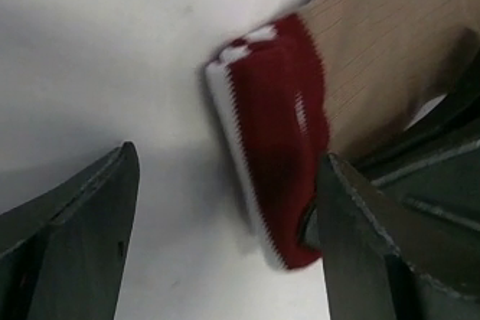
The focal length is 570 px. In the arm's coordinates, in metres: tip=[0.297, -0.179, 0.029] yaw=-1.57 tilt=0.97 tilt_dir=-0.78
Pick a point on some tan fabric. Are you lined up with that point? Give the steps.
Tan fabric: pixel (397, 22)
Going straight down, the gripper lands at: (174, 142)
Offset right in the image: about 0.101 m
Offset up in the image: about 0.027 m
Image right, in the arm's axes = (cos(yaw), sin(yaw)) = (cos(-1.57), sin(-1.57)) = (0.001, -1.000)
Image up, in the arm's axes = (-sin(yaw), cos(yaw)) = (1.000, 0.001)
Move = offset right * image right + offset up * image up = 0.101 * (0.001, -1.000) + 0.027 * (1.000, 0.001) = (0.027, -0.101) m
Target = tip + move = (0.297, -0.179) + (0.027, -0.101) = (0.324, -0.280) m
Distance to move = sqrt(0.027^2 + (-0.101)^2) = 0.105 m
Lined up (within 0.02 m)? 0.105 >= 0.02, so no
